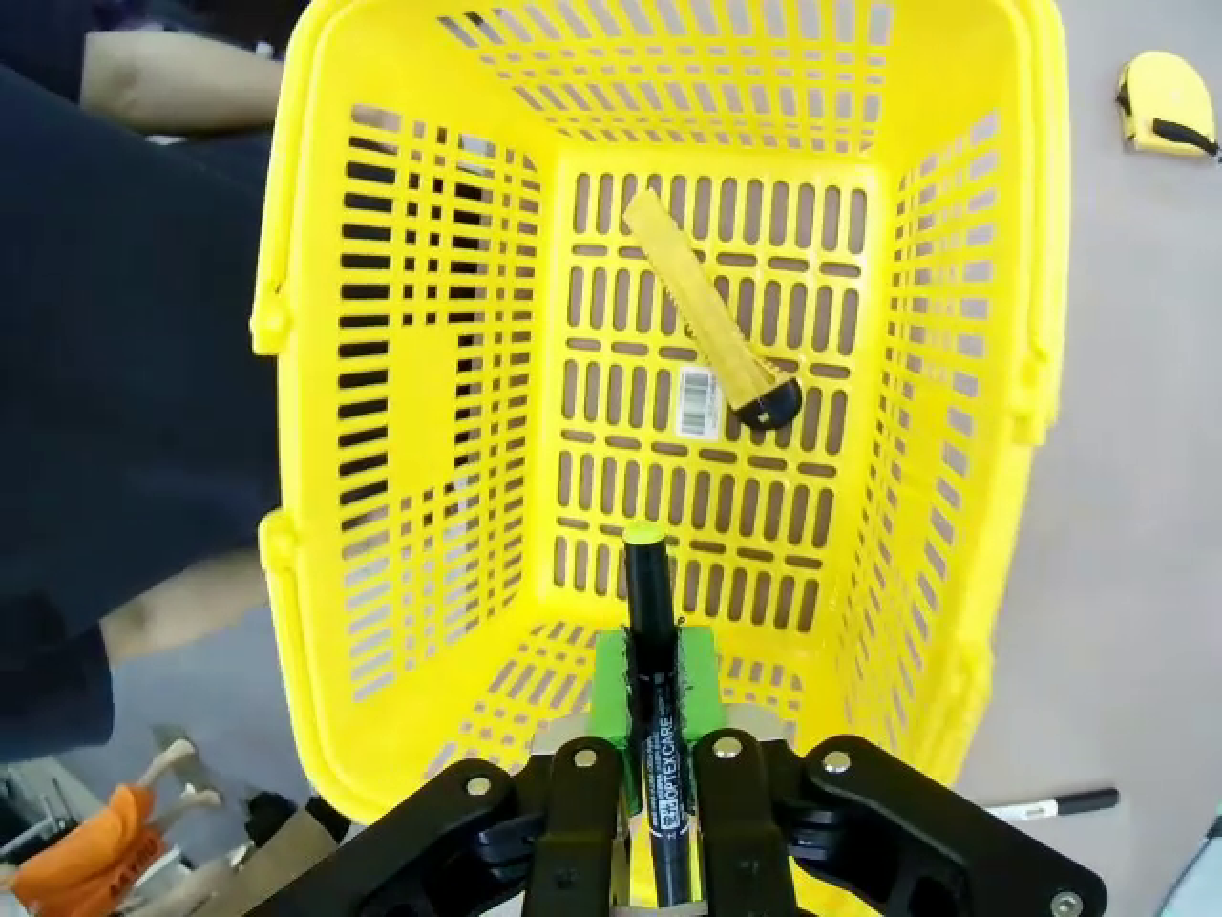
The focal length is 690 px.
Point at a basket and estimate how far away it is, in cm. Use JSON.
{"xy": [1041, 287], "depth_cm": 15.2}
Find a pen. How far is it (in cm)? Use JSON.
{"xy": [648, 598], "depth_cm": 13.9}
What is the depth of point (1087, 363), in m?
0.309
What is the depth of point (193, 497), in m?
0.391
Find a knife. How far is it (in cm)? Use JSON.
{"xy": [711, 316], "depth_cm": 35.0}
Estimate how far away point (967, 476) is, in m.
0.195
